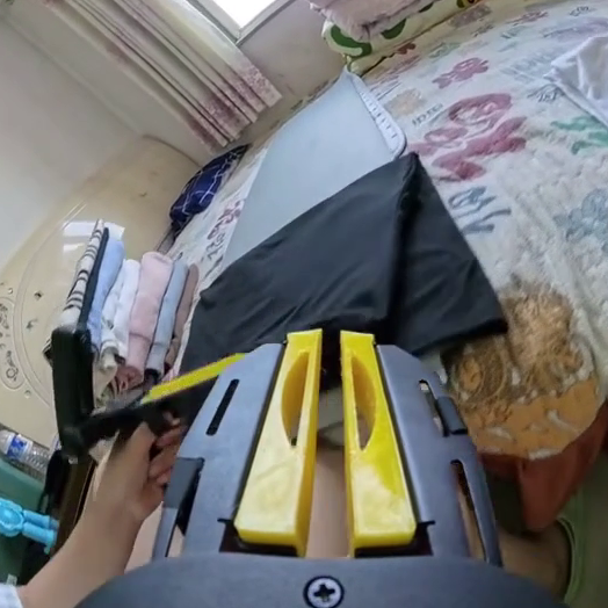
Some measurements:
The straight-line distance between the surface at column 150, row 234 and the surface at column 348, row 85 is 178.2 cm.
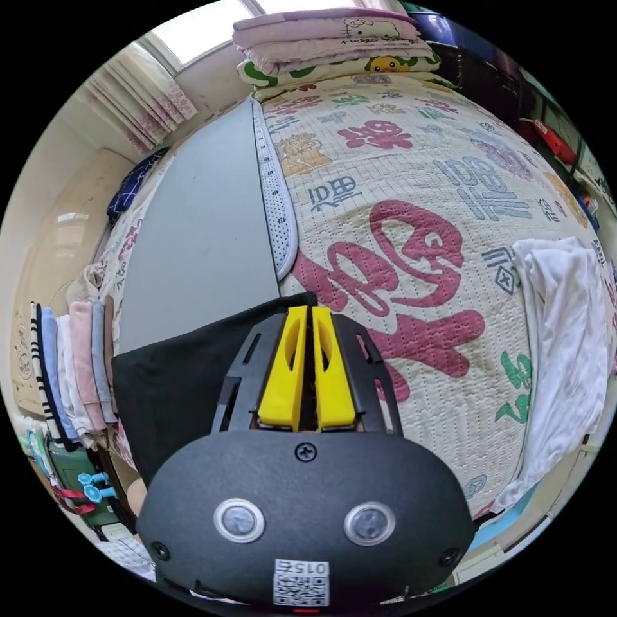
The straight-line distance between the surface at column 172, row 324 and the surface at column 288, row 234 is 31.3 cm.
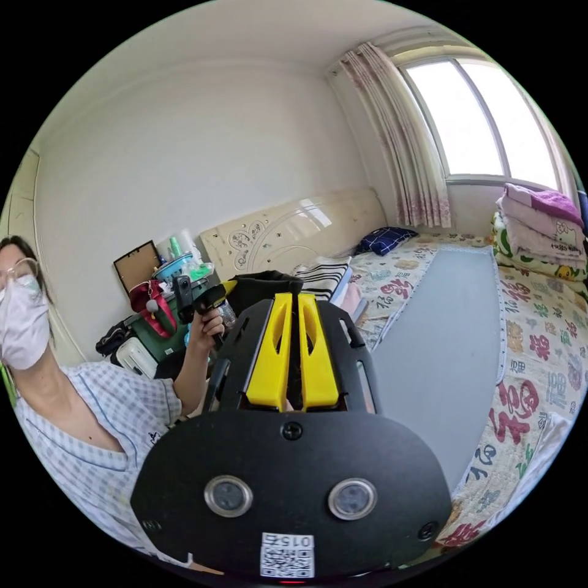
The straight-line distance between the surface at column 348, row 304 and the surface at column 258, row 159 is 192.5 cm.
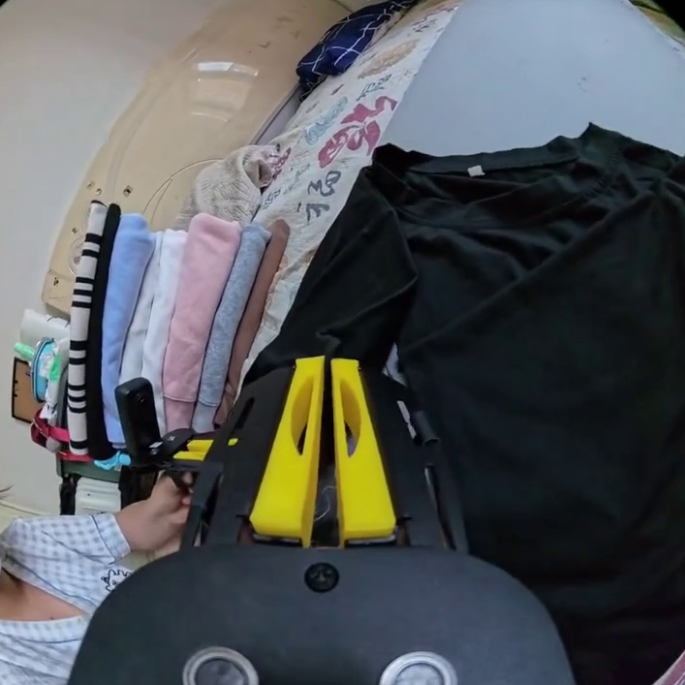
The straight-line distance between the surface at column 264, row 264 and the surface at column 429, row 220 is 45.6 cm.
